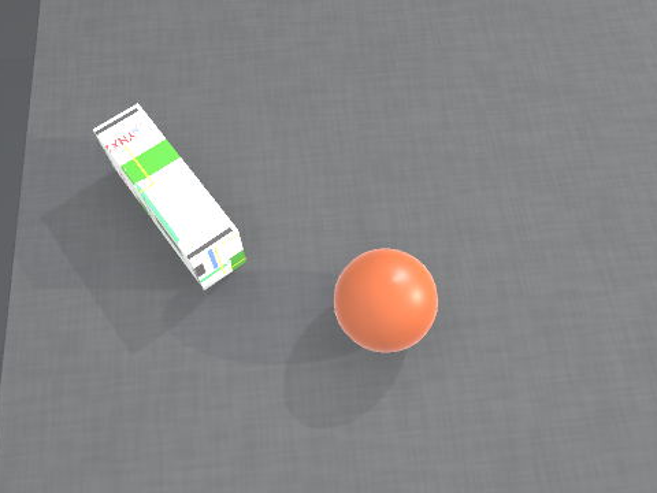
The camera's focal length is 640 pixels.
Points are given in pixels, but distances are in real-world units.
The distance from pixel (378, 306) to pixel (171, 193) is 15 cm.
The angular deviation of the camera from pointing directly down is 24 deg.
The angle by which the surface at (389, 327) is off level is 50 deg.
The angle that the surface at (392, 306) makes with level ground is 25 deg.
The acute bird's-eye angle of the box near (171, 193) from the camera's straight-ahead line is 40 deg.
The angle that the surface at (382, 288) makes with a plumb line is 79 deg.
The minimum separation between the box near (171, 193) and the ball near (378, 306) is 7 cm.
